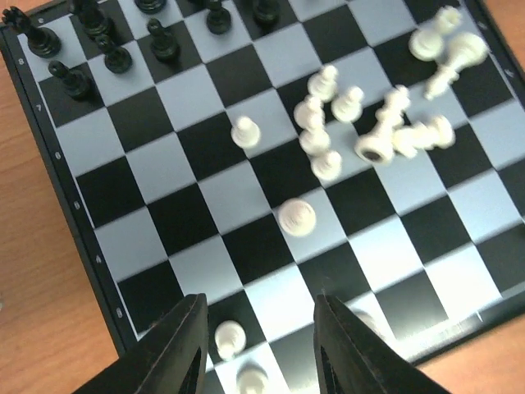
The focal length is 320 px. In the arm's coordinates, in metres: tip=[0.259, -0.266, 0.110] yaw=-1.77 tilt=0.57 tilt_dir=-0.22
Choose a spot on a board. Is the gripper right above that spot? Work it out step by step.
Board: at (416, 240)
Where the gripper would land: (259, 281)
Gap right in the image ≈ 0.086 m
Gap up in the image ≈ 0.023 m
Image right, in the arm's axes = (cos(yaw), sin(yaw)) = (cos(-1.77), sin(-1.77)) = (-0.198, -0.980)
Image up, in the arm's axes = (-sin(yaw), cos(yaw)) = (0.980, -0.198)
Move = gap right · image right + gap up · image up = 0.086 · (-0.198, -0.980) + 0.023 · (0.980, -0.198) = (0.006, -0.089) m
Goal = tip + move = (0.259, -0.266) + (0.006, -0.089) = (0.265, -0.355) m
Length of the move = √(0.006² + (-0.089)²) = 0.089 m
Lined up (within 0.02 m)? 0.089 ≥ 0.02, so no
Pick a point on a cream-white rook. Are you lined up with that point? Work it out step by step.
Cream-white rook: at (467, 47)
Where the gripper would land: (259, 281)
Gap right in the image ≈ 0.113 m
Gap up in the image ≈ 0.126 m
Image right, in the arm's axes = (cos(yaw), sin(yaw)) = (cos(-1.77), sin(-1.77)) = (-0.198, -0.980)
Image up, in the arm's axes = (-sin(yaw), cos(yaw)) = (0.980, -0.198)
Move = gap right · image right + gap up · image up = 0.113 · (-0.198, -0.980) + 0.126 · (0.980, -0.198) = (0.101, -0.136) m
Goal = tip + move = (0.259, -0.266) + (0.101, -0.136) = (0.360, -0.402) m
Length of the move = √(0.101² + (-0.136)²) = 0.169 m
Lined up (within 0.02 m)? 0.169 ≥ 0.02, so no
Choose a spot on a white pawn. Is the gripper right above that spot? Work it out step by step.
White pawn: at (347, 107)
Where the gripper would land: (259, 281)
Gap right in the image ≈ 0.048 m
Gap up in the image ≈ 0.094 m
Image right, in the arm's axes = (cos(yaw), sin(yaw)) = (cos(-1.77), sin(-1.77)) = (-0.198, -0.980)
Image up, in the arm's axes = (-sin(yaw), cos(yaw)) = (0.980, -0.198)
Move = gap right · image right + gap up · image up = 0.048 · (-0.198, -0.980) + 0.094 · (0.980, -0.198) = (0.083, -0.066) m
Goal = tip + move = (0.259, -0.266) + (0.083, -0.066) = (0.342, -0.332) m
Length of the move = √(0.083² + (-0.066)²) = 0.106 m
Lined up (within 0.02 m)? 0.106 ≥ 0.02, so no
